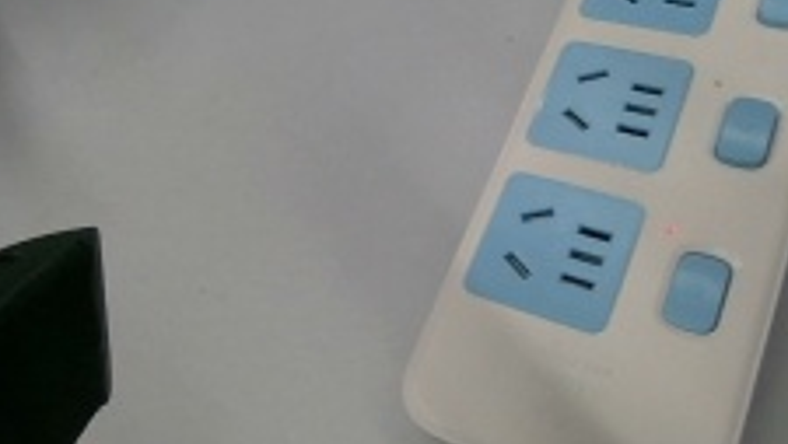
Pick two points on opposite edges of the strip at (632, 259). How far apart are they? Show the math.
True size ≈ 6.8 cm
Edges: (475, 217), (776, 298)
Apparent size = √((776 − 475)² + (298 − 217)²) = 312 px
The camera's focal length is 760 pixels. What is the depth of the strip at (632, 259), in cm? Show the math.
Depth = focal length × true size / apparent size = 760 × 6.8 / 312 = 16.6 cm
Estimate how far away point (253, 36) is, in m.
0.279
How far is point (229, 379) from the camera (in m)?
0.217
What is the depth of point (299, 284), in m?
0.225
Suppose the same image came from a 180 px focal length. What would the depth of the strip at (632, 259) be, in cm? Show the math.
Depth = focal length × true size / apparent size = 180 × 6.8 / 312 = 3.9 cm
